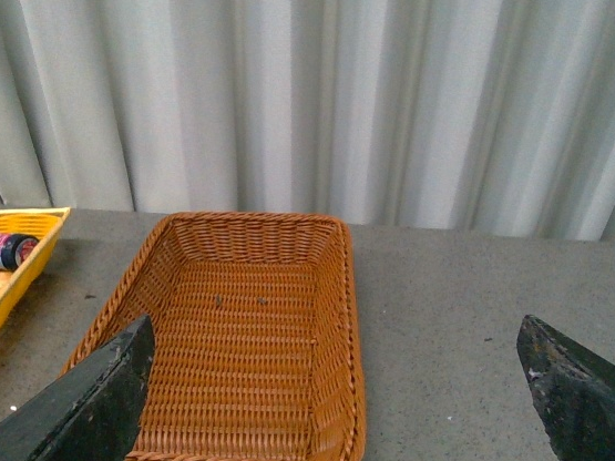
[request] How far from the camera would you say the point at (x=360, y=337) is? Tell me briefly.
[reply] About 19.2 inches from the camera.
[request] What distance separates the point at (x=341, y=149) from the camera? Tell me briefly.
[reply] 26.8 inches.
[request] Guess how far the point at (x=451, y=214) is from the lens. Tell me briefly.
[reply] Close to 27.2 inches.
[request] which is nearer, the point at (x=423, y=181) or the point at (x=414, y=349)
Tell me briefly.
[reply] Going with the point at (x=414, y=349).
[request] Distance of the point at (x=127, y=28) relative to the point at (x=360, y=337)? Tell me briefly.
[reply] My estimate is 19.9 inches.
[request] What's the distance from my viewpoint to the point at (x=127, y=28)? Tell me briefly.
[reply] It's roughly 23.1 inches from the lens.
